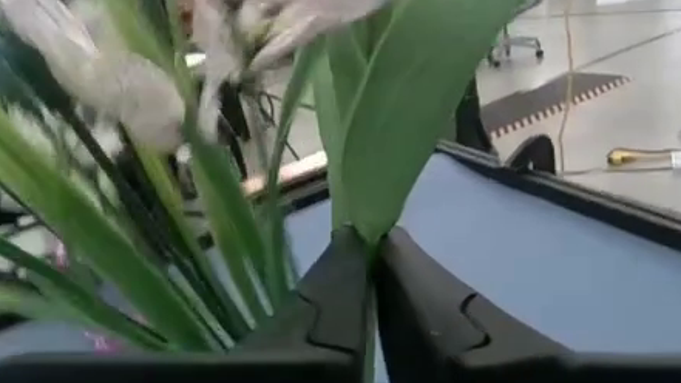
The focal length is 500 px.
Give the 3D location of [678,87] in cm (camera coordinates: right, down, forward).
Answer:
(202.6, -62.8, 299.5)

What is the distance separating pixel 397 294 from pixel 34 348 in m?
0.508

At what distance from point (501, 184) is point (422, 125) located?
503 millimetres

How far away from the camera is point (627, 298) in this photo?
36.5 centimetres

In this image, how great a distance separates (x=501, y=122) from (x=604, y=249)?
2781mm

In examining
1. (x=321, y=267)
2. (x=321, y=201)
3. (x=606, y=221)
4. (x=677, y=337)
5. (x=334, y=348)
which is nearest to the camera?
(x=334, y=348)

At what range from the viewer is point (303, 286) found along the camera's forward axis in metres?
0.077

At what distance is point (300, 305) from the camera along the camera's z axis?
0.070 meters

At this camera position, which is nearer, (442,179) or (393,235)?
(393,235)

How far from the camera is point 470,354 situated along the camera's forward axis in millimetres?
58

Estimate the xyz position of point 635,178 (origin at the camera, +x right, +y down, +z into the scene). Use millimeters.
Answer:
(1281, -59, 2192)

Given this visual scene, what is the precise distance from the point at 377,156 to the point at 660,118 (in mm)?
3091

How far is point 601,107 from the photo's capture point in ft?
9.827

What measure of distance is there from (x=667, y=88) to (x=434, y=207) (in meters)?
3.136

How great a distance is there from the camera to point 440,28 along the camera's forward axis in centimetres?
10.4

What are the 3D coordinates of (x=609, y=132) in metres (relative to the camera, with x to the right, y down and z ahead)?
(1.427, -0.319, 2.666)

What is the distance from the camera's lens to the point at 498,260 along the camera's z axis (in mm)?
448

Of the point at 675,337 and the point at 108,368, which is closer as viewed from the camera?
the point at 108,368

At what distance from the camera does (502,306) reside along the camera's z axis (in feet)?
1.279

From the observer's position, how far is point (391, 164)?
11.0 centimetres

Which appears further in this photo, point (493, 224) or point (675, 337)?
point (493, 224)

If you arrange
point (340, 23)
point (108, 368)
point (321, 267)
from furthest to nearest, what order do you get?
point (340, 23) → point (321, 267) → point (108, 368)
